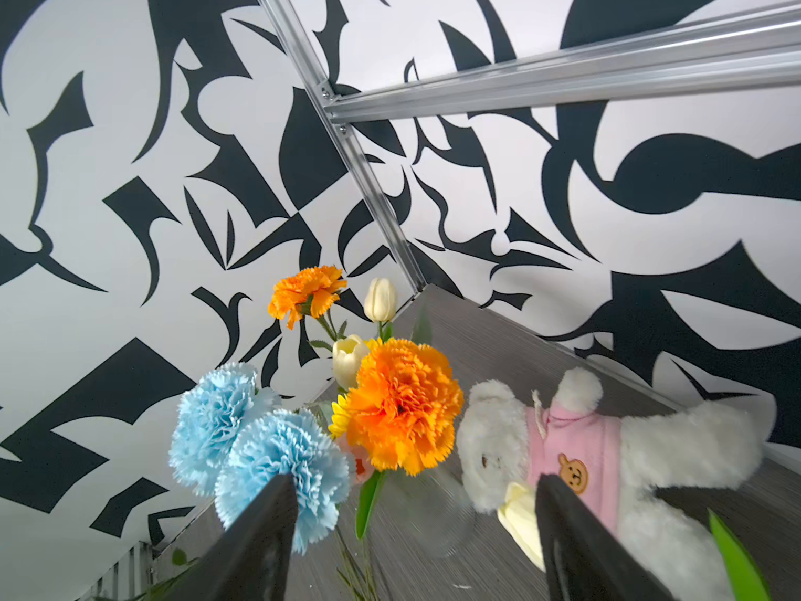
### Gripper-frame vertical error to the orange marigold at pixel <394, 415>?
Down by 2.6 inches.

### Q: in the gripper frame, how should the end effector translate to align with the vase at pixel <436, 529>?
Right by 0.2 inches, down by 13.3 inches.

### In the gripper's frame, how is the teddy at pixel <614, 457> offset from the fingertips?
Right by 7.4 inches, down by 8.7 inches, forward by 7.6 inches.

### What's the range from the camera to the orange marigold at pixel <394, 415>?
8.1 inches.

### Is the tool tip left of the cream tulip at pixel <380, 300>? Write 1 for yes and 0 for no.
0

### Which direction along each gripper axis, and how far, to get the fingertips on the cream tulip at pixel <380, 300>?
Left by 2.1 inches, down by 3.3 inches, forward by 10.1 inches.

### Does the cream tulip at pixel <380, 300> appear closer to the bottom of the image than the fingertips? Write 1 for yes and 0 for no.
0.

